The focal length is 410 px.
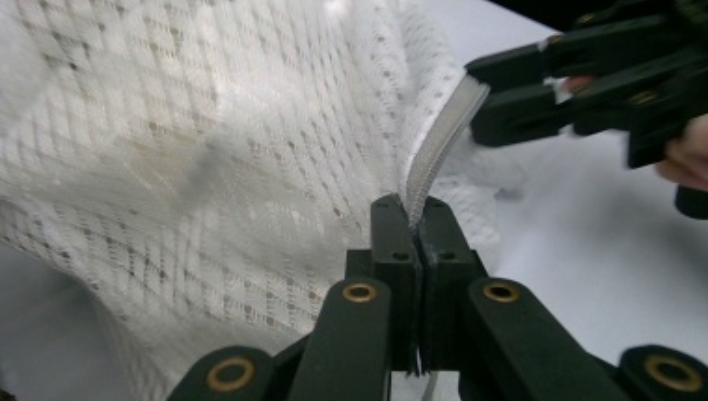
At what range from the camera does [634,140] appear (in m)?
0.17

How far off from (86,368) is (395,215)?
139mm

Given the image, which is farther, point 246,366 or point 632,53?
point 632,53

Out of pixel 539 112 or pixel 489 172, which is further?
pixel 489 172

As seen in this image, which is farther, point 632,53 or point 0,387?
point 632,53

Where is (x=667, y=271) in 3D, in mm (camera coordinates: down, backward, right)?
(39, -213, 171)

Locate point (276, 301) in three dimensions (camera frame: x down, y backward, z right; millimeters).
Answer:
(38, -152, -29)

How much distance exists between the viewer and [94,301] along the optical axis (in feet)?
0.56

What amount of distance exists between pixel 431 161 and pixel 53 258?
12.7 centimetres

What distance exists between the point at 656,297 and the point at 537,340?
0.637ft

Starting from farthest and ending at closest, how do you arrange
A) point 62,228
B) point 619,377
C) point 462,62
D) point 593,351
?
point 462,62
point 593,351
point 62,228
point 619,377

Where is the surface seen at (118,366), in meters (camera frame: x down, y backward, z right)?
(0.064, -0.157, -0.091)

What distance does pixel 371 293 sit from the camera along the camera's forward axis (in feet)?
0.24

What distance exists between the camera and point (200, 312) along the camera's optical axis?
5.88 inches

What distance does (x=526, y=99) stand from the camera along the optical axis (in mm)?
165

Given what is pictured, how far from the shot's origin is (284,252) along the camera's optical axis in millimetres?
160

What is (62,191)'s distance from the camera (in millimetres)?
135

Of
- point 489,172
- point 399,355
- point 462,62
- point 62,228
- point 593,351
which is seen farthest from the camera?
point 462,62

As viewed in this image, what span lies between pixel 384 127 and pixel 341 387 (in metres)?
0.12

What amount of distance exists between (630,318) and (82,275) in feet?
0.78

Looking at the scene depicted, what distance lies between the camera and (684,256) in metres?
0.22

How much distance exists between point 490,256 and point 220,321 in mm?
134

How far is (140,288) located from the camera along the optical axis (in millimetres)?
146
